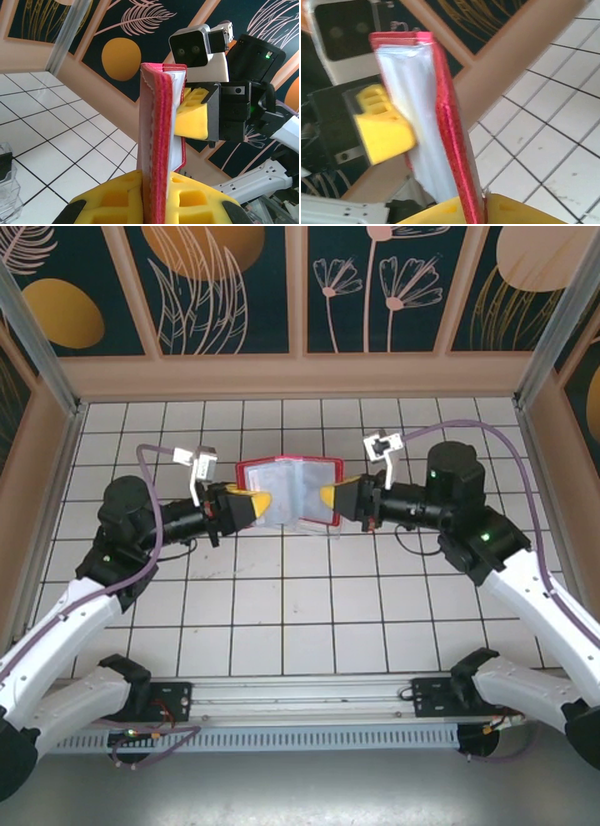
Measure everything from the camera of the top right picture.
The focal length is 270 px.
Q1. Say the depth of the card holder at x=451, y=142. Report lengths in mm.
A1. Approx. 60 millimeters.

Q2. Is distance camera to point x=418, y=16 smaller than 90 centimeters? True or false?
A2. True.

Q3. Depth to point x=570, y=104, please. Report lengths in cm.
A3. Approx. 55.1 centimeters.

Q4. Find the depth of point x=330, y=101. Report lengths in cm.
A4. Approx. 20.6 centimeters.

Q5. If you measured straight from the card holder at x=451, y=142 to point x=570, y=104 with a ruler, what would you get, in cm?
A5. Approx. 55.2 centimeters.

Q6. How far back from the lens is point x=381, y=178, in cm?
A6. Approx. 81.9 centimeters.

